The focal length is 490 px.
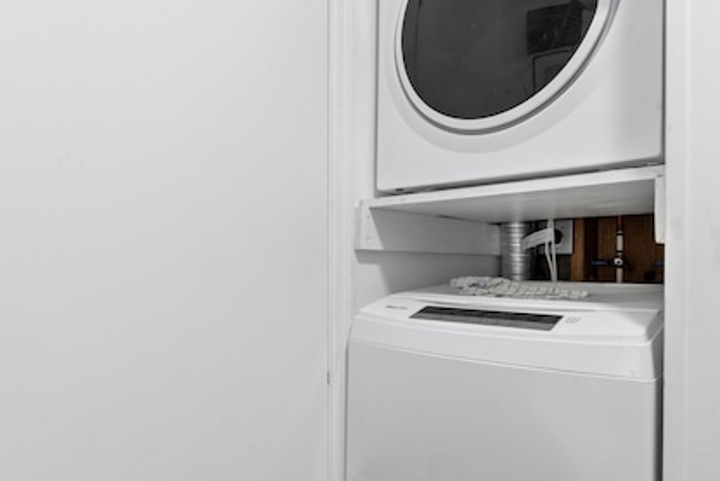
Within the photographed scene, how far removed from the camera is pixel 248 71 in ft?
3.18

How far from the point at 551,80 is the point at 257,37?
0.56 metres

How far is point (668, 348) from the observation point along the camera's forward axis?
671mm

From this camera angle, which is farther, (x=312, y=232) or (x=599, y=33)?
(x=312, y=232)

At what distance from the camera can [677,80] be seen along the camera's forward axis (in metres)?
0.67

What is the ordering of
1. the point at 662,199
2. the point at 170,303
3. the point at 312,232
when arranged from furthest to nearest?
the point at 312,232
the point at 170,303
the point at 662,199

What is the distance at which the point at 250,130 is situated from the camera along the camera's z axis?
97 cm

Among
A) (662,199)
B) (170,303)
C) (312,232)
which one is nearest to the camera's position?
(662,199)

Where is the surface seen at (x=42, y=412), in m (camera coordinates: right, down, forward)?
(-0.46, 0.25, 0.71)

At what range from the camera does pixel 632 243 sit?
4.30 feet

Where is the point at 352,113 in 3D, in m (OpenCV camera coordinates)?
(-0.02, -0.29, 1.15)

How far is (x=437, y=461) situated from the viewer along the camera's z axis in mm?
917

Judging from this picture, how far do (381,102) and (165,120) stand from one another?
51 cm

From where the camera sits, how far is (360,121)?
46.2 inches

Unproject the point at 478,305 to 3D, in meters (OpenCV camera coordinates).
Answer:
(0.24, 0.13, 0.99)

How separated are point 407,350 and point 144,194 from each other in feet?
1.84

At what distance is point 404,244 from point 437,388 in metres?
0.40

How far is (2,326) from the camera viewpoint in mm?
682

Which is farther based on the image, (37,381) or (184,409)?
(184,409)

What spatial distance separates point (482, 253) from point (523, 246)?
6.9 inches

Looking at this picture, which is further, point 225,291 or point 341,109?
point 341,109

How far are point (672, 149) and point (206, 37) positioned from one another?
0.79m

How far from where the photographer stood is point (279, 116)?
3.34 ft
